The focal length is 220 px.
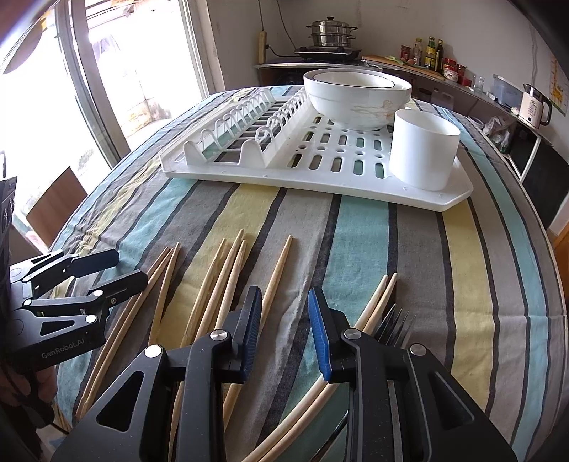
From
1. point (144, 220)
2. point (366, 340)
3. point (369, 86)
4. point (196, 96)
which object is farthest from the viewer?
point (196, 96)

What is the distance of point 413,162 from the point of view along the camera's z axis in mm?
161

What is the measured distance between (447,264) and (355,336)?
12.1 cm

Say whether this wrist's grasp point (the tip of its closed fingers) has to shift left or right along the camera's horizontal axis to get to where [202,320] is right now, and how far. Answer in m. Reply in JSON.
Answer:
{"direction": "left", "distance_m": 0.054}

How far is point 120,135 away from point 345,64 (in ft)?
3.67

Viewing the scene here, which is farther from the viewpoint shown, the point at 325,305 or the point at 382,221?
the point at 382,221

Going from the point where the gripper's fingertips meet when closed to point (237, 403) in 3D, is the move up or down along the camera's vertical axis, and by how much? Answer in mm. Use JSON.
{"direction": "down", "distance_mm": 59}

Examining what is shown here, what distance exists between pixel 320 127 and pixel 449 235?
0.22 meters

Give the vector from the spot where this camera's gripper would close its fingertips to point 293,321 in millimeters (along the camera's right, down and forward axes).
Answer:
(5, 15, -1)

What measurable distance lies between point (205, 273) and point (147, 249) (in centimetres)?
7.3

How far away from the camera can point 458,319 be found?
109mm

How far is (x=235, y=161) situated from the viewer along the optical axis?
23.7cm

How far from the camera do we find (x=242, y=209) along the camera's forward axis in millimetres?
194

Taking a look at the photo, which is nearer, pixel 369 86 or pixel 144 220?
pixel 144 220

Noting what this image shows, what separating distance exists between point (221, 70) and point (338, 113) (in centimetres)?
105.8

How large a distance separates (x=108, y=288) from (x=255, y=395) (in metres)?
0.12

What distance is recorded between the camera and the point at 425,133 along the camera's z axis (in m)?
0.13

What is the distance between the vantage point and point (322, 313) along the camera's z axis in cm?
9.4

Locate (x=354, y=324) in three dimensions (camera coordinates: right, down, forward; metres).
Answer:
(0.044, 0.053, 0.123)

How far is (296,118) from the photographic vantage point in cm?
28.5

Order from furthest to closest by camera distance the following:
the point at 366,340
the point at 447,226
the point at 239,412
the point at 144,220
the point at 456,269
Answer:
the point at 144,220, the point at 447,226, the point at 456,269, the point at 239,412, the point at 366,340

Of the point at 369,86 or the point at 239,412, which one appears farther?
the point at 369,86

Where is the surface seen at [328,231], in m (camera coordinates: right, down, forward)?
(0.036, -0.005, 0.168)

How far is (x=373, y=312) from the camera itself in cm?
12.2

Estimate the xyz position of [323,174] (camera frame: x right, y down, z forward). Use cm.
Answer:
(3.9, -6.1, 20.0)

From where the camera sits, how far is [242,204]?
19.8 cm

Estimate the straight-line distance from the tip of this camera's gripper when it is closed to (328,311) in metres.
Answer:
0.04
